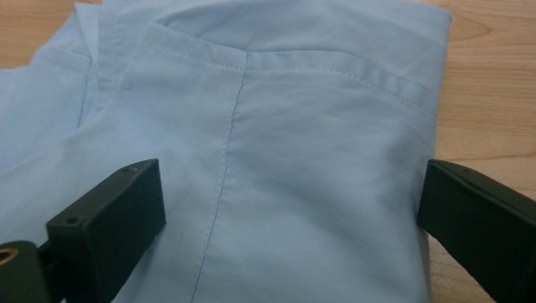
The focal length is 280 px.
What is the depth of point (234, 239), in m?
0.087
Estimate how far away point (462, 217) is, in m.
0.071
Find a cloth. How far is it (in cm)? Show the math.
Pixel: (274, 94)
Edge pixels: (39, 151), (432, 151)
Span in the image = 432 − 39 = 393 px
True span ≈ 15.4 cm
Distance from the camera = focal length × true span / span in the image = 280 × 15.4 / 393 = 11.0 cm
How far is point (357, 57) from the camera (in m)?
0.105
